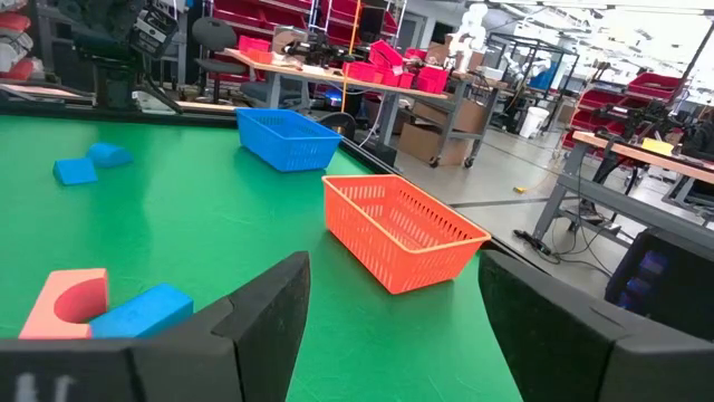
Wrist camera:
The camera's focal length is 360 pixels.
[request] Measured only along the gripper's pointing direction, how far away from the fingertips is the pink arch block, in centimetres? A rough figure will do.
[reply] approximately 8 cm
[request] Horizontal and vertical move so the jaws point at the pink arch block, in centimetres? A rough figure will do.
[reply] left by 18 cm; down by 7 cm
